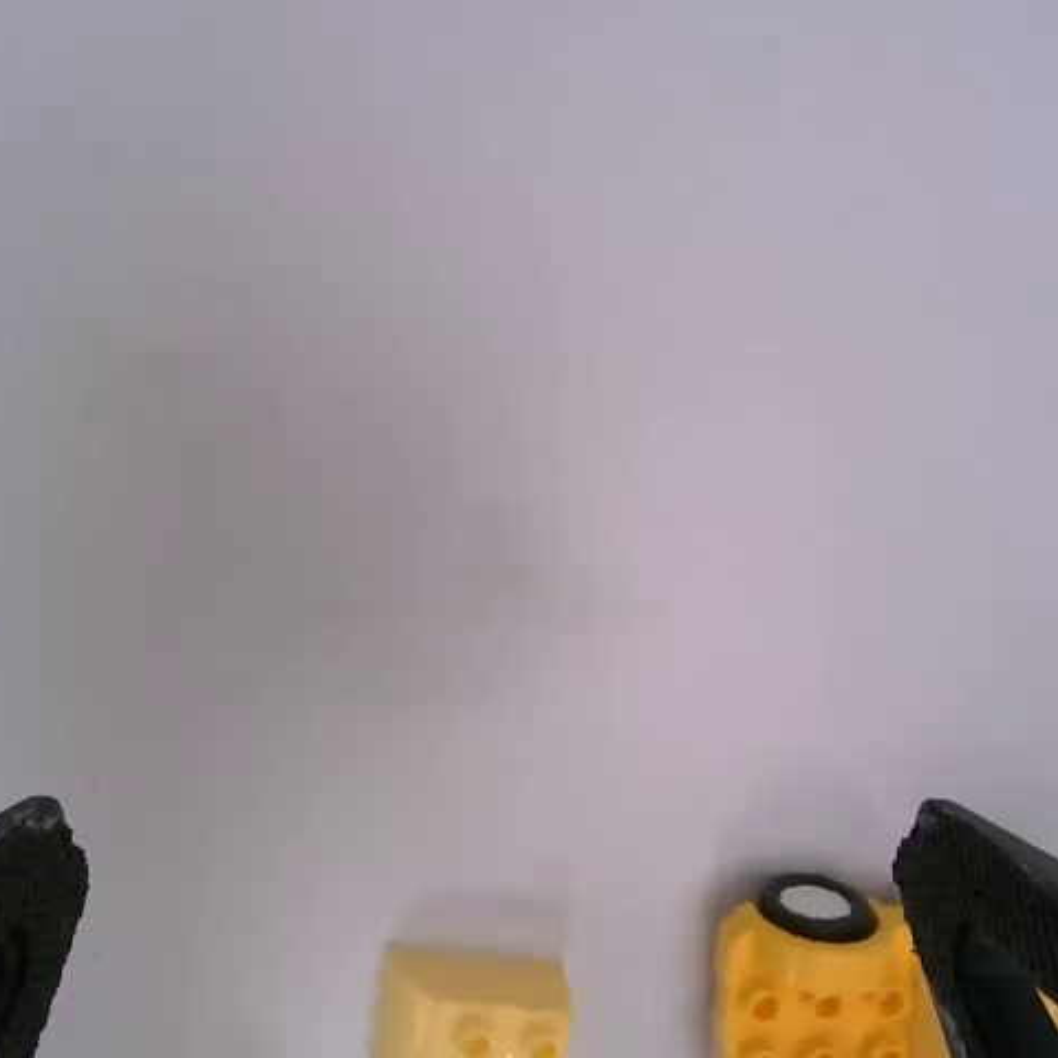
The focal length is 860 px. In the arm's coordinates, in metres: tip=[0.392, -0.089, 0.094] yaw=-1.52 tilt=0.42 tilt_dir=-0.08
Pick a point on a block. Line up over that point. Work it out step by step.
Block: pixel (450, 1003)
Where the gripper would land: (456, 654)
Offset right in the picture ~ -0.003 m
Offset up in the picture ~ -0.083 m
Picture right, in the arm's axes = (cos(yaw), sin(yaw)) = (cos(-1.52), sin(-1.52)) = (0.051, -0.999)
Picture up, in the arm's axes = (-sin(yaw), cos(yaw)) = (0.999, 0.051)
Move = offset right * picture right + offset up * picture up = -0.003 * (0.051, -0.999) + (-0.083) * (0.999, 0.051) = (-0.083, -0.001) m
Goal = tip + move = (0.392, -0.089) + (-0.083, -0.001) = (0.309, -0.090) m
Length of the move = sqrt((-0.083)**2 + (-0.001)**2) = 0.083 m
Lined up before moving (within 0.02 m)? 0.083 >= 0.02, so no
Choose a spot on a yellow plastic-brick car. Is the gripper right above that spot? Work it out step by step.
Yellow plastic-brick car: pixel (818, 968)
Where the gripper would land: (456, 654)
Offset right in the picture ~ 0.083 m
Offset up in the picture ~ -0.072 m
Picture right, in the arm's axes = (cos(yaw), sin(yaw)) = (cos(-1.52), sin(-1.52)) = (0.051, -0.999)
Picture up, in the arm's axes = (-sin(yaw), cos(yaw)) = (0.999, 0.051)
Move = offset right * picture right + offset up * picture up = 0.083 * (0.051, -0.999) + (-0.072) * (0.999, 0.051) = (-0.068, -0.087) m
Goal = tip + move = (0.392, -0.089) + (-0.068, -0.087) = (0.324, -0.176) m
Length of the move = sqrt((-0.068)**2 + (-0.087)**2) = 0.110 m
Lined up (within 0.02 m)? 0.110 >= 0.02, so no
